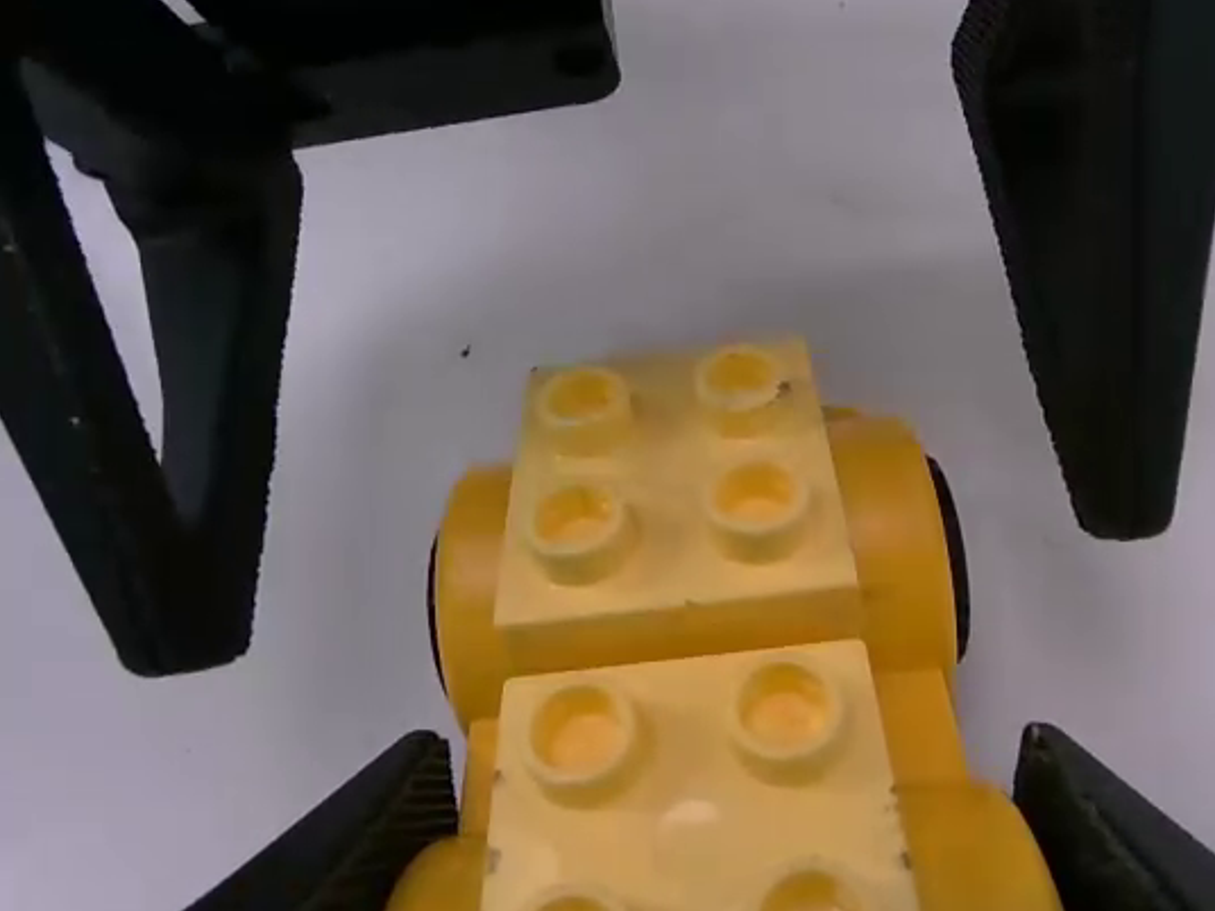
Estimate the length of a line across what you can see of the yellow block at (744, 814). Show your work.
Real size ≈ 3.2 cm
Opposite edges: (490, 814), (896, 814)
Size in pixels = 896 - 490 = 406 px
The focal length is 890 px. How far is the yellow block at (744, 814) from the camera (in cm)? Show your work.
Depth = focal length × real size / size in pixels = 890 × 3.2 / 406 = 7.0 cm
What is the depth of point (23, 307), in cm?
7.6
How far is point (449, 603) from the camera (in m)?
0.091
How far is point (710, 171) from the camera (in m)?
0.204
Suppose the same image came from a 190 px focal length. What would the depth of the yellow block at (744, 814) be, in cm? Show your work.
Depth = focal length × real size / size in pixels = 190 × 3.2 / 406 = 1.5 cm
